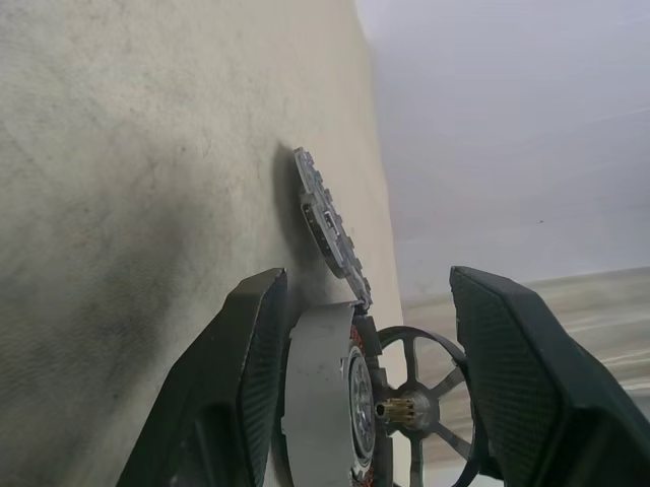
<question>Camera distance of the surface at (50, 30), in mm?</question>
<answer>Approximately 76 mm.</answer>
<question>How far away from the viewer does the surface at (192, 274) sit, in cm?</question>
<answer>Approximately 10.6 cm.</answer>
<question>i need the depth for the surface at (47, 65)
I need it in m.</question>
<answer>Looks like 0.073 m.</answer>
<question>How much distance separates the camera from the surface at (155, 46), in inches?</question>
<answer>The surface at (155, 46) sits about 4.2 in away.</answer>
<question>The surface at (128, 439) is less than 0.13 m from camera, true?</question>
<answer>Yes.</answer>
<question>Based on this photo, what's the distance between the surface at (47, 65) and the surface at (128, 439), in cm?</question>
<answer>Somewhere around 7.3 cm.</answer>
